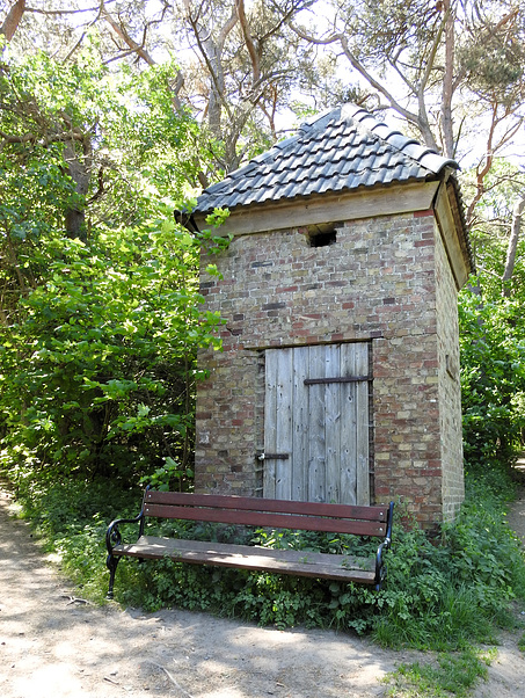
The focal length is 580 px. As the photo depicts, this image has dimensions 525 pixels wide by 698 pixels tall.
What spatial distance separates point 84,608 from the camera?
209 inches

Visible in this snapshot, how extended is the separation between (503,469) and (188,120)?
12031mm

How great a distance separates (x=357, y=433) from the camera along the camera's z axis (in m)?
6.23

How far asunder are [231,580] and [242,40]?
14.1m

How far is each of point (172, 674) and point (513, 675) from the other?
2.38 metres

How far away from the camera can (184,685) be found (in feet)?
12.3

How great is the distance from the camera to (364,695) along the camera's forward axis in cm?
359

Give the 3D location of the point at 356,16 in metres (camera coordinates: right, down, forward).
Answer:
(2.42, -8.56, 14.82)

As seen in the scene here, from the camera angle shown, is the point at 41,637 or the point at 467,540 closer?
the point at 41,637

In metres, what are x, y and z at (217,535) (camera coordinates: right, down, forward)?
(-0.48, 1.99, 6.18)

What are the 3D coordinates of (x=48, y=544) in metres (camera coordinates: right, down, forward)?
(-2.76, 2.52, 7.47)

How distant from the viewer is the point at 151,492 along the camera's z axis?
245 inches

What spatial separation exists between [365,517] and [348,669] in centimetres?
140

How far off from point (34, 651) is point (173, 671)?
1111mm

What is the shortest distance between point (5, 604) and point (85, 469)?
5130 mm

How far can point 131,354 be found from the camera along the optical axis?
747cm

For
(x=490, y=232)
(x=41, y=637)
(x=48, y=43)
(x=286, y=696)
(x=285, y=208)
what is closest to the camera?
(x=286, y=696)

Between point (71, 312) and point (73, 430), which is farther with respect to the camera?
point (73, 430)

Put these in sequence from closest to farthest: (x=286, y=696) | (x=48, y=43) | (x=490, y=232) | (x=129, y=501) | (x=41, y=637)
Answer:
(x=286, y=696), (x=41, y=637), (x=129, y=501), (x=48, y=43), (x=490, y=232)

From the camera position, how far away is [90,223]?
469 inches

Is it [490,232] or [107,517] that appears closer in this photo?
[107,517]

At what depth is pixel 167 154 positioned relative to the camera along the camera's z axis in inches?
467

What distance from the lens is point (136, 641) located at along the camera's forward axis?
447 cm
